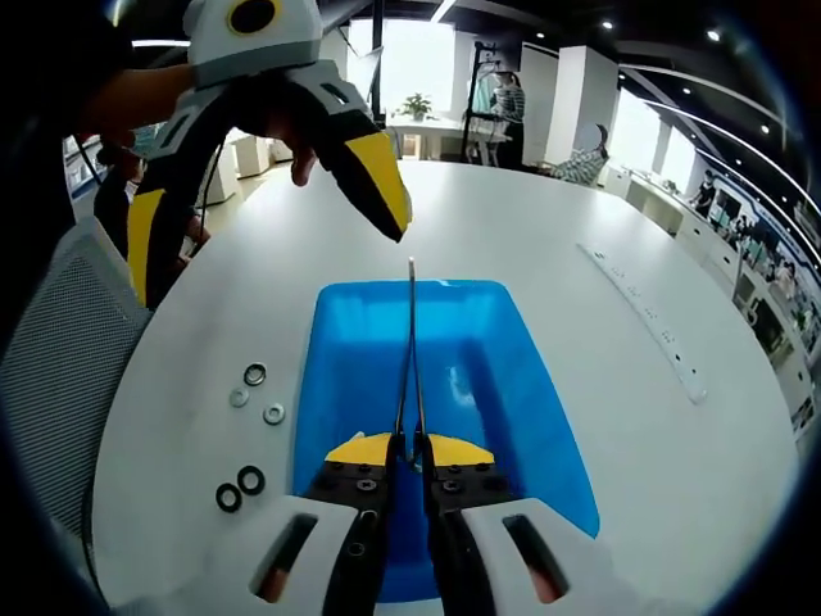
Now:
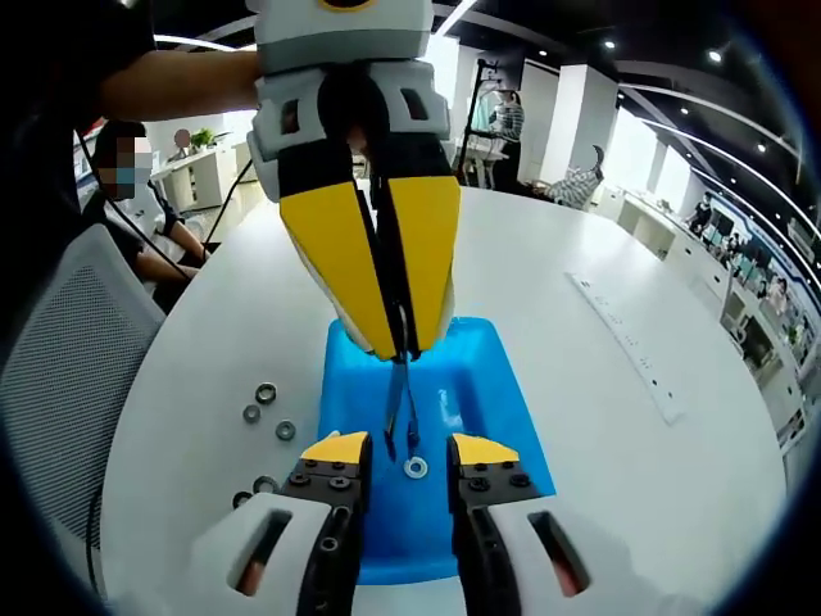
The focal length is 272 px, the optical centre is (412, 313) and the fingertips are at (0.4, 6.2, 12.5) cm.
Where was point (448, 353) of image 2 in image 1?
[455, 322]
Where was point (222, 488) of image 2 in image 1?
[208, 479]
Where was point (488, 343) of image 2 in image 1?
[500, 309]
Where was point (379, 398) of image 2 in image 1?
[378, 375]
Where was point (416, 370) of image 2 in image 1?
[420, 343]
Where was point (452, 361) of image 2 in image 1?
[460, 331]
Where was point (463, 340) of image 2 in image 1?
[472, 306]
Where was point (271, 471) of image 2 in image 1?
[257, 460]
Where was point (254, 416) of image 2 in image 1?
[242, 400]
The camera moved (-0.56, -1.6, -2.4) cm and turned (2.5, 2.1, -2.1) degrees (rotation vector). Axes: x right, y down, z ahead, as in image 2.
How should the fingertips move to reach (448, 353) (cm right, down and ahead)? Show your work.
Match in image 1: (455, 322)
Lens distortion: small
Corrected for the turn = (455, 322) rotated by (-2.5, -2.1, 2.1) degrees = (444, 335)
Disparity in y = 335 - 353 = -18 px
Pixels from centre = 335 - 313 = 22 px
Depth = (focal length · move down - pixels from centre · move ahead) / disparity = (272 · (-1.6) - 22 · (-2.4)) / (-18) = (-435.2 - (-52.8)) / (-18) = -382.4 / (-18) = 21.2 cm
Right of the camera = (x - centre x) · depth / focal length = (448 - 412) · 21.2 / 272 = 2.8 cm
Down from the camera = (y - centre y) · depth / focal length = (353 - 313) · 21.2 / 272 = 3.1 cm
From the fingertips = (right, down, depth) - fingertips = (2.8, 3.1, 21.2) - (0.4, 6.2, 12.5) = (2.4, -3.1, 8.7) cm
Between the fingers? no
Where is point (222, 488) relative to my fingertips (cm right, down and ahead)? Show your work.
Match in image 1: (208, 479)
Lens distortion: too large to triangulate
Depth by eye ≈ 12.3 cm
Right of the camera ≈ -13.1 cm
Down from the camera ≈ 12.0 cm
From the fingertips = (right, down, depth) - fingertips = (-13.1, 12.0, 12.3) - (0.4, 6.2, 12.5) = (-13.5, 5.8, -0.2) cm
Between the fingers? no
